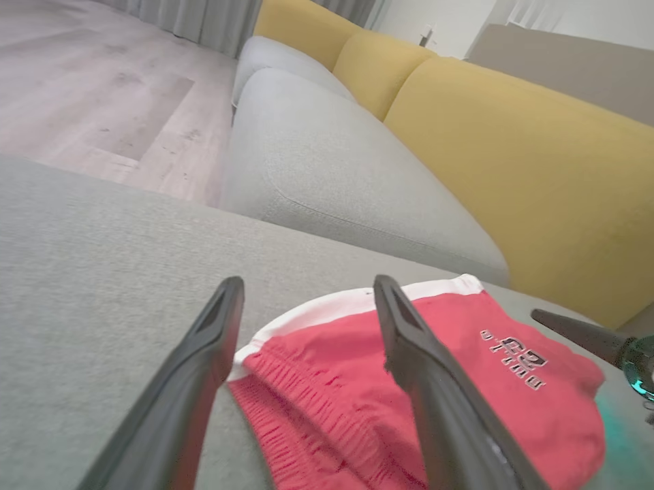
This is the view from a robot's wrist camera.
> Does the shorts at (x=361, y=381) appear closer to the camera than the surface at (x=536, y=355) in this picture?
Yes
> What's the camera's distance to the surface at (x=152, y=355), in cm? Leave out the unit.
16.4
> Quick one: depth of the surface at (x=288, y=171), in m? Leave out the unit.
0.563
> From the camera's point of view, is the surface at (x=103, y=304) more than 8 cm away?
Yes
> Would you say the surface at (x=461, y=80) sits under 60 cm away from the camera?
No
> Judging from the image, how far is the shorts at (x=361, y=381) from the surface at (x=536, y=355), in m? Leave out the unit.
0.197
